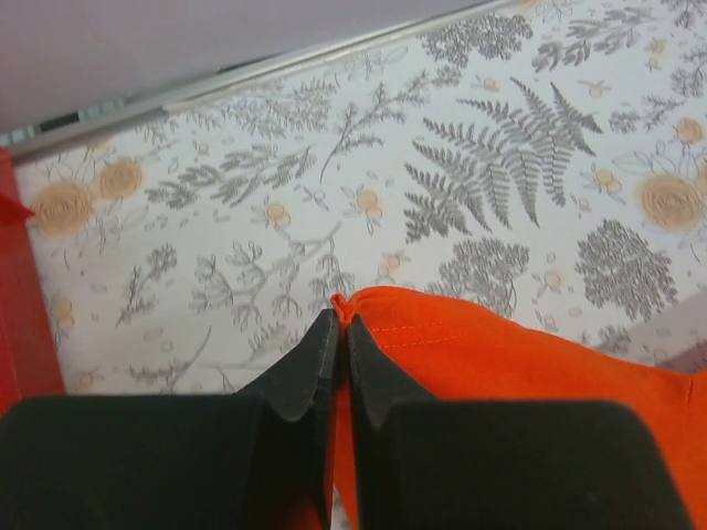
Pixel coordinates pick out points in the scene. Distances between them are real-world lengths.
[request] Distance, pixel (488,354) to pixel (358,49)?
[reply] 22.8 cm
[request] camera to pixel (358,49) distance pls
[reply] 30.8 cm
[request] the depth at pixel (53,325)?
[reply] 25.1 cm
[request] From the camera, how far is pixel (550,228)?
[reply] 26.8 cm
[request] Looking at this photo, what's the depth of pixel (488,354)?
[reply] 22.7 cm
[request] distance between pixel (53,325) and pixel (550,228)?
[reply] 30.4 cm
